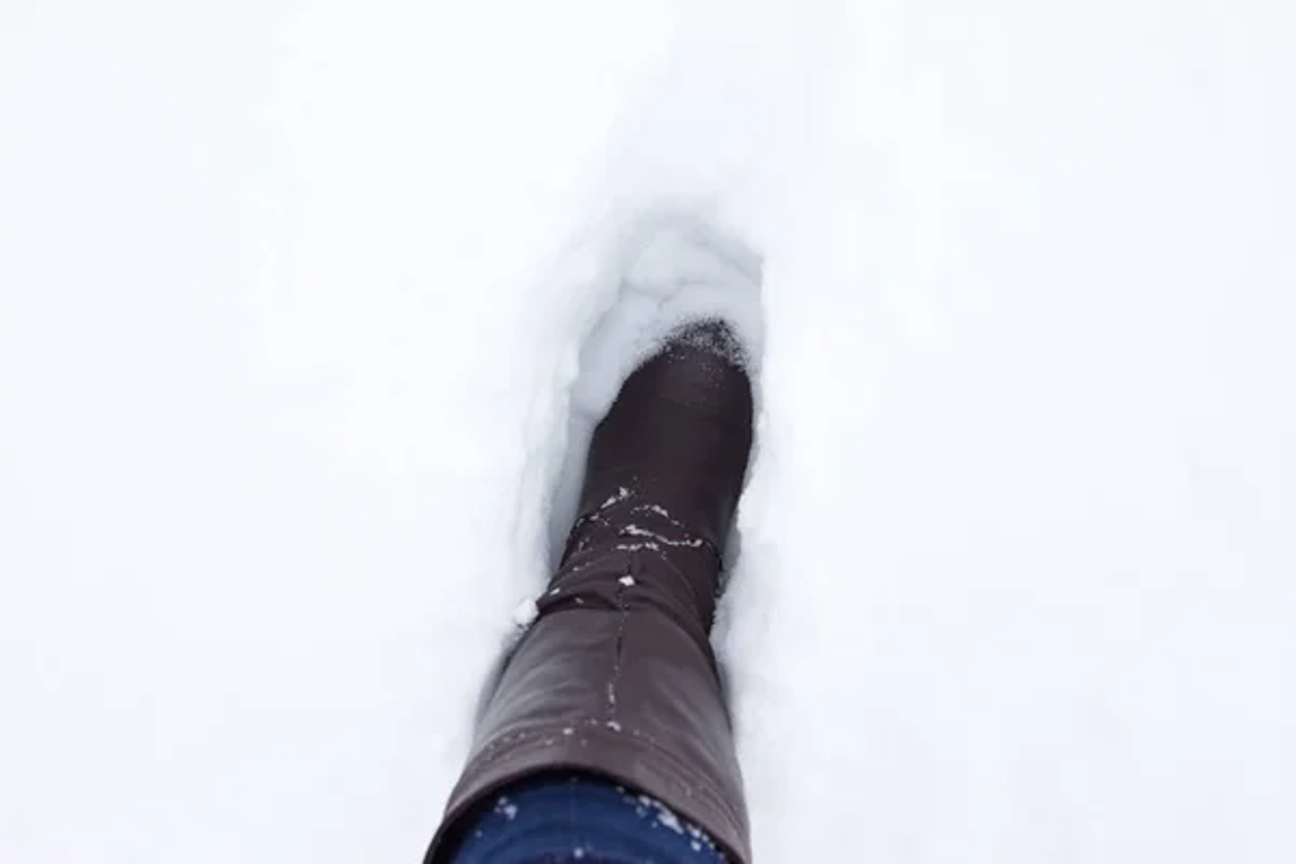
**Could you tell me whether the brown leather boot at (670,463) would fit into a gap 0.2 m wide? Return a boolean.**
true

